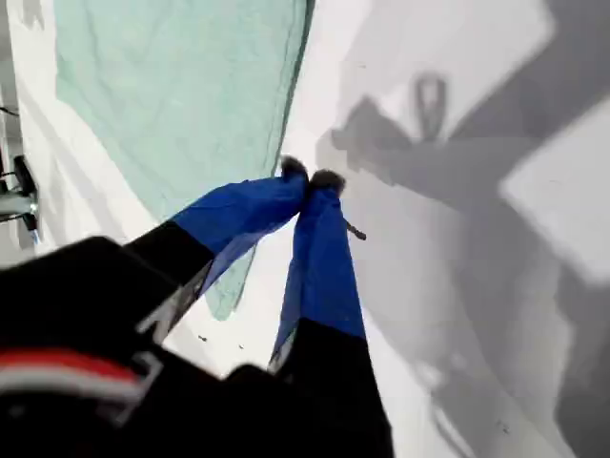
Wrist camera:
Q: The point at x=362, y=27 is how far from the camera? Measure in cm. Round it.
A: 16
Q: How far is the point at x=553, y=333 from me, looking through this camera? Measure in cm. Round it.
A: 14
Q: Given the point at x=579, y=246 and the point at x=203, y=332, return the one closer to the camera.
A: point at x=579, y=246
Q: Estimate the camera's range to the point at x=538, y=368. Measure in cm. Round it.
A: 14
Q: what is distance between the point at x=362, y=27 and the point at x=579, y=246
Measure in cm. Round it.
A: 10
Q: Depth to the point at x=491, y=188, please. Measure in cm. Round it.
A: 14
